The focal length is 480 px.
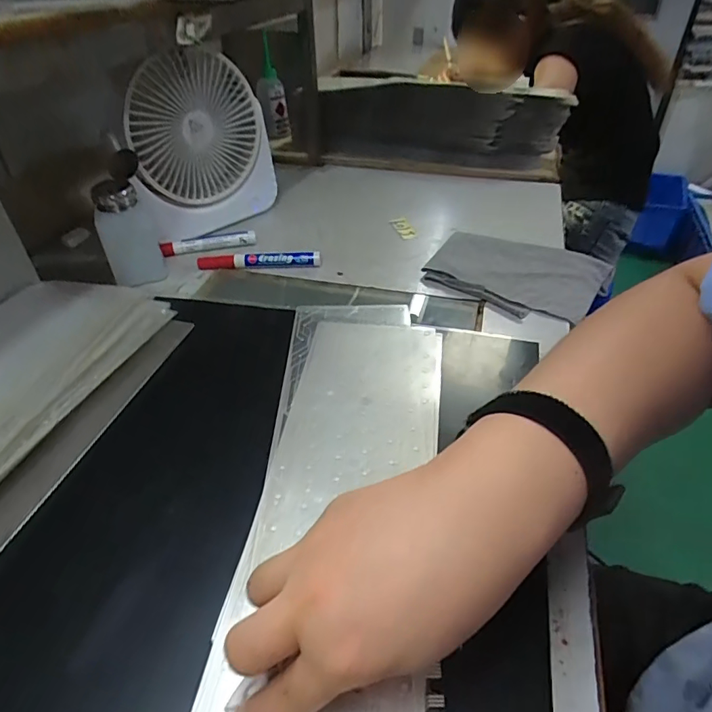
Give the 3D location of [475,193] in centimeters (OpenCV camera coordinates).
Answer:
(19.2, -26.1, 77.3)

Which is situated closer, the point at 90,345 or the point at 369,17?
the point at 90,345

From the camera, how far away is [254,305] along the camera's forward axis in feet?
1.63

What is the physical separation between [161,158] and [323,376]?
361 mm

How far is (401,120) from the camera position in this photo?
31.09 inches

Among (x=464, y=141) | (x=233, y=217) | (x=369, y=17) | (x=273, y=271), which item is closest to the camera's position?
(x=273, y=271)

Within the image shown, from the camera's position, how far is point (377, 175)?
79.8 cm

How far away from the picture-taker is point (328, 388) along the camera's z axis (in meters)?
0.39

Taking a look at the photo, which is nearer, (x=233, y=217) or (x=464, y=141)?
(x=233, y=217)

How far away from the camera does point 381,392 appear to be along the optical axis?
0.39 meters

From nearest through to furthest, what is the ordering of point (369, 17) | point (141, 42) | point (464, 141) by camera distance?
1. point (141, 42)
2. point (464, 141)
3. point (369, 17)

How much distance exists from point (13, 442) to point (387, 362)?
28.1cm

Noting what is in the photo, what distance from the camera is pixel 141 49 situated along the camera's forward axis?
0.38m

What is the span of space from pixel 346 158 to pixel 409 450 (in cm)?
65.2

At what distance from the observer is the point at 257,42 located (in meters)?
0.81

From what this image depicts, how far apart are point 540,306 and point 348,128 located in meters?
0.54

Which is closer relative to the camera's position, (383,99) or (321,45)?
(383,99)

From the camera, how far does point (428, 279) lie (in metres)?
0.53

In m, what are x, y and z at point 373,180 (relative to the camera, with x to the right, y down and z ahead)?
(0.029, -0.292, 0.799)

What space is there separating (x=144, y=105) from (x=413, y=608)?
1.790 ft

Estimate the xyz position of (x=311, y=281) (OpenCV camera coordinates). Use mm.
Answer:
(-50, -83, 539)

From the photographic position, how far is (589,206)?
3.928 ft

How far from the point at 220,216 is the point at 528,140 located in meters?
0.53
